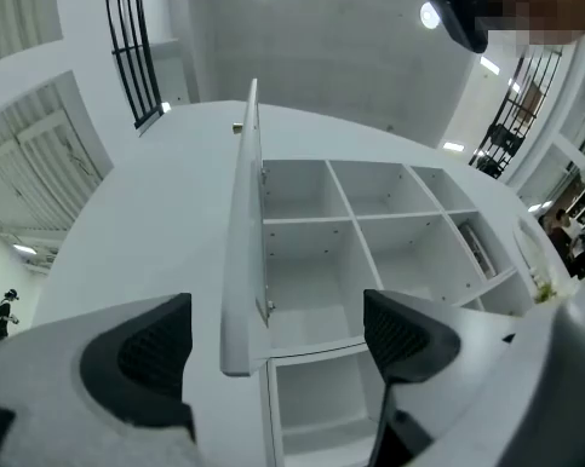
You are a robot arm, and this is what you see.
What distance is the spot at pixel [119, 300] from the camera at (metres)?
Answer: 0.53 meters.
How do the spot at pixel [360, 163] and the spot at pixel [262, 71] compare, which is closer to the camera?
Answer: The spot at pixel [360, 163].
How far from the camera would you say the spot at pixel [202, 290] is (metres)?
Answer: 0.61 meters.
how far between the spot at pixel [202, 290] and the spot at pixel [119, 300]
Report lengths in metres.
Answer: 0.36 meters.
From the camera, how far is the spot at pixel [431, 88] (metres)?
Answer: 3.20 meters.
How long would a straight line from the spot at pixel [366, 110] to the spot at pixel [262, 71] be (metres)?
Answer: 2.96 meters.
